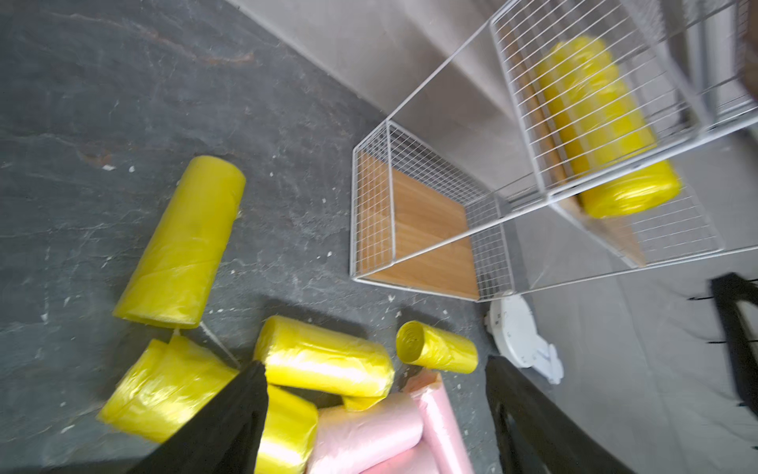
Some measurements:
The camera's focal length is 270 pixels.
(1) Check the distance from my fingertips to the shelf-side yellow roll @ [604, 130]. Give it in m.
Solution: Around 0.206 metres
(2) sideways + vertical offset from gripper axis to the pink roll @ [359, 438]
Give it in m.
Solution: 0.017 metres to the left, then 0.180 metres down
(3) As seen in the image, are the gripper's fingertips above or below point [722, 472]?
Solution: Above
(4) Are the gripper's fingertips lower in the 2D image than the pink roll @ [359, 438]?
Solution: No
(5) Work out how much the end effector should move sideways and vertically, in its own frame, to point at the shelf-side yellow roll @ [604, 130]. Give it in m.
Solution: 0.153 metres to the right, then 0.061 metres up
